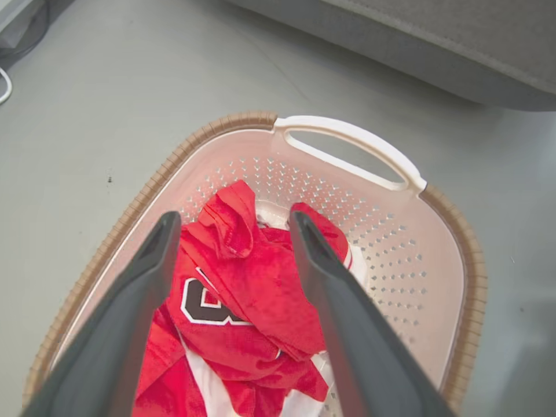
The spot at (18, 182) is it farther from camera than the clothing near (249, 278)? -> yes
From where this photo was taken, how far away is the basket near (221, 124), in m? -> about 0.218 m
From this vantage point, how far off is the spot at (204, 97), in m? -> about 0.416 m
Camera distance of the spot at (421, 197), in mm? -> about 209 mm
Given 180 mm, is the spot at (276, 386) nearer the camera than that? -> no
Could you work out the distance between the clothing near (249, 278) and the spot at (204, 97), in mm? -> about 309 mm
